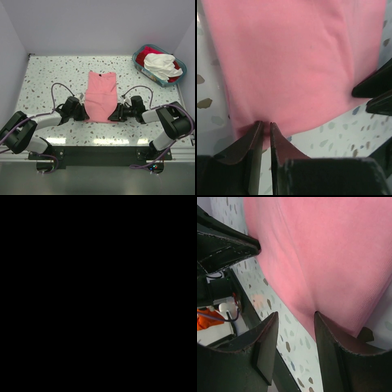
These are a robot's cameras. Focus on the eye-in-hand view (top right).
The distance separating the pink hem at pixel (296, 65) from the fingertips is 6.4 cm.
